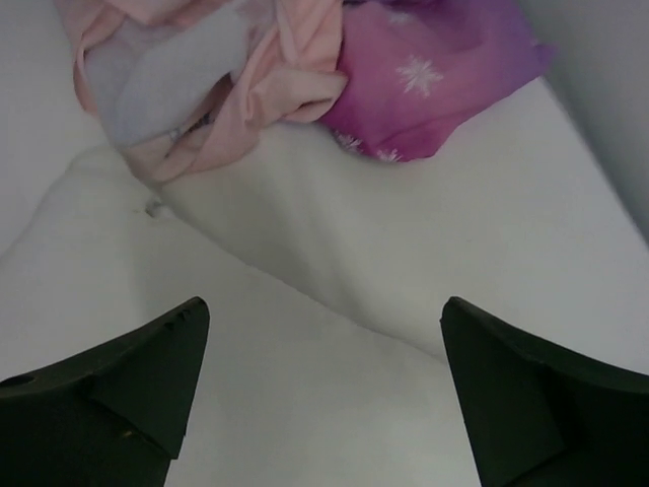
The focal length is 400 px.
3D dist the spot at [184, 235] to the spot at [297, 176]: 13.2 centimeters
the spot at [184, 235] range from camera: 40.3 centimeters
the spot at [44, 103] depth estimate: 41.8 centimeters
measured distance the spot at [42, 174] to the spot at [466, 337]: 45.2 centimeters
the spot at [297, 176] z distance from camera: 42.2 centimeters
